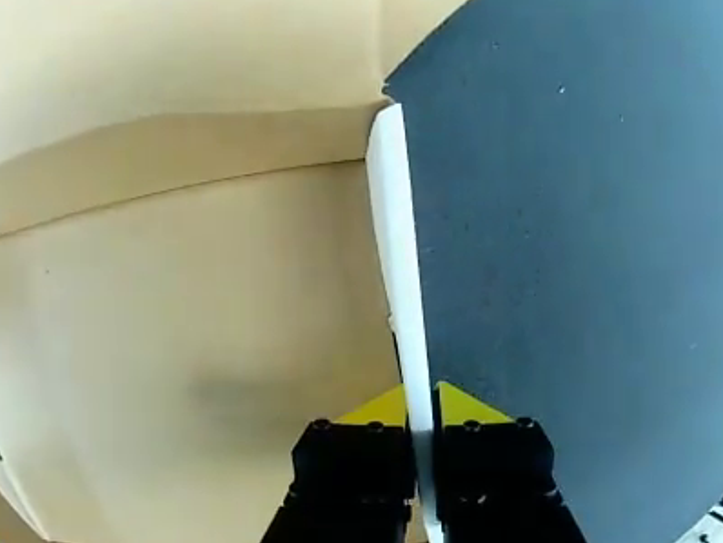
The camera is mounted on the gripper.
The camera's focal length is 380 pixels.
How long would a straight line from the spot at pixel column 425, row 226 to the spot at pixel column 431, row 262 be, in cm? 1.1 centimeters
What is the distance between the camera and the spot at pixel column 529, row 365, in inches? 4.6 inches
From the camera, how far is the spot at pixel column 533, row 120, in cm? 10.9 centimeters
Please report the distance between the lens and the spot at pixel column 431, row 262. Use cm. 10.9 centimeters
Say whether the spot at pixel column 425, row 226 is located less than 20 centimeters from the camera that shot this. yes
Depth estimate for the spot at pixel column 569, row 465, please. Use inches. 4.9 inches
